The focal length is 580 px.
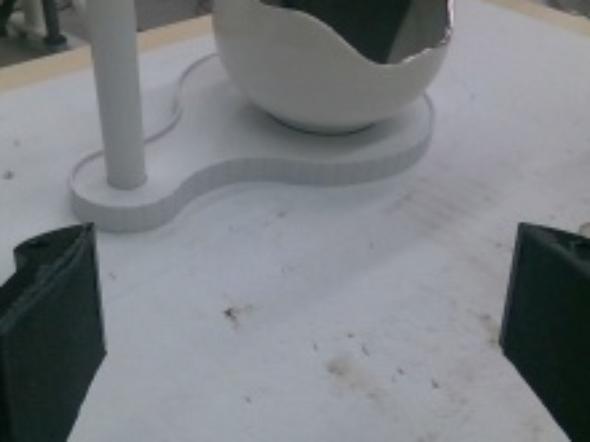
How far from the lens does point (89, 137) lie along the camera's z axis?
34.7 cm

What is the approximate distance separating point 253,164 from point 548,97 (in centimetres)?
25.8

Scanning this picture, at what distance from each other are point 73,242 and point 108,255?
18.3 centimetres

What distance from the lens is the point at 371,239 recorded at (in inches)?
11.78

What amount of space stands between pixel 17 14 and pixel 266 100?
1.873 metres

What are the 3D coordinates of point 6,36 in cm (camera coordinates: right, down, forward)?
(-96.1, -61.6, 190.2)

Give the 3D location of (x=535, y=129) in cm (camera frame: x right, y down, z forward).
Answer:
(16.3, -6.2, 41.3)

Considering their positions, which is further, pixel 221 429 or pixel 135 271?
pixel 135 271

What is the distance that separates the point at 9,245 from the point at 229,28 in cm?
15.7

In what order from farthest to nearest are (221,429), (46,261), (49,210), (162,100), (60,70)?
(60,70)
(162,100)
(49,210)
(221,429)
(46,261)

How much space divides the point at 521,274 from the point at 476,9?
567mm

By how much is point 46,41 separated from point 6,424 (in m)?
1.289

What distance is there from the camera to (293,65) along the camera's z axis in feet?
0.980

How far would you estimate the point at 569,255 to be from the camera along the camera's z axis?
0.303 feet

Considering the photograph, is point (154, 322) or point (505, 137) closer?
point (154, 322)

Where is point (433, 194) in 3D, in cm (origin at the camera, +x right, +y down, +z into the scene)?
(7.7, -1.5, 33.7)

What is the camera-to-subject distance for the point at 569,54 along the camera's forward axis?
0.531 meters

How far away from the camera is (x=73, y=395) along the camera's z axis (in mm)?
87

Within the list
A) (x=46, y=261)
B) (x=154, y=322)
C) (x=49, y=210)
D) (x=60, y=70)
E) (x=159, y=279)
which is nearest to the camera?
(x=46, y=261)

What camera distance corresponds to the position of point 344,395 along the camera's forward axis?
223 millimetres

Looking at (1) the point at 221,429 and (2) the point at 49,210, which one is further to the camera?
(2) the point at 49,210

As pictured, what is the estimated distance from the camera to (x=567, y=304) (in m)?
0.092

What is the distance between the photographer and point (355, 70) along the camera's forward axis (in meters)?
0.296
